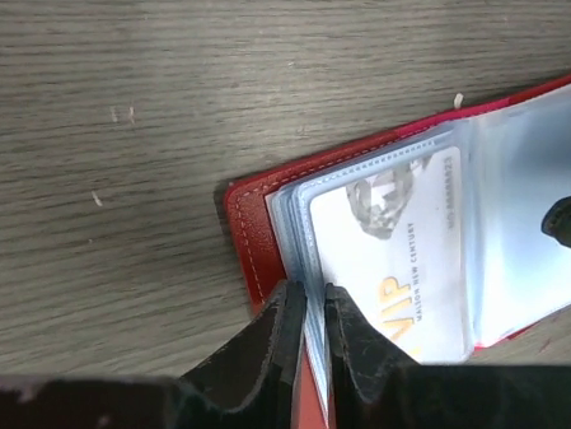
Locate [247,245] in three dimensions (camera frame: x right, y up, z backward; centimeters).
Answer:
(-1.1, -0.9, -14.4)

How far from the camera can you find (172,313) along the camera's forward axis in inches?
5.70

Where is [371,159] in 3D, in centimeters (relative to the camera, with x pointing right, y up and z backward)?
(2.5, 1.6, -14.5)

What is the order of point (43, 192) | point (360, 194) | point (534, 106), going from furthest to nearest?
point (534, 106), point (360, 194), point (43, 192)

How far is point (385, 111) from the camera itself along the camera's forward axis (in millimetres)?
152

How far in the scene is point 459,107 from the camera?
0.163 meters

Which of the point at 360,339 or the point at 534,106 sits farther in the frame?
the point at 534,106

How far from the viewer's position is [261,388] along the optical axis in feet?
0.223

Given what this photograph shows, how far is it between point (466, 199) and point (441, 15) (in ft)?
0.193

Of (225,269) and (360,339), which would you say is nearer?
(360,339)

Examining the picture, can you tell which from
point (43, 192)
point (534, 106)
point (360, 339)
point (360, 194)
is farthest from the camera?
point (534, 106)

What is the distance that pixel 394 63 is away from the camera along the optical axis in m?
0.148

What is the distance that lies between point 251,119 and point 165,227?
0.037 meters

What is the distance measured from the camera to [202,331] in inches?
5.93

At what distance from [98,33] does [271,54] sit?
4.2 centimetres

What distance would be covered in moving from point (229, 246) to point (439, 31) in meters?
0.091

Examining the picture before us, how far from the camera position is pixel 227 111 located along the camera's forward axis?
133 millimetres

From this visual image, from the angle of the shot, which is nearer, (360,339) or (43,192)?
(360,339)

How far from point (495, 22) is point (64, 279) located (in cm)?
14.9

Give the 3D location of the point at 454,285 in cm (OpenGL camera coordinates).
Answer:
(6.0, -2.5, -17.4)

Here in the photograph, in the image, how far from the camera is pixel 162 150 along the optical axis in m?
0.129

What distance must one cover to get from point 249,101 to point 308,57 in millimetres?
20

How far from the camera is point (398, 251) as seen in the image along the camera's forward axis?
0.158 m
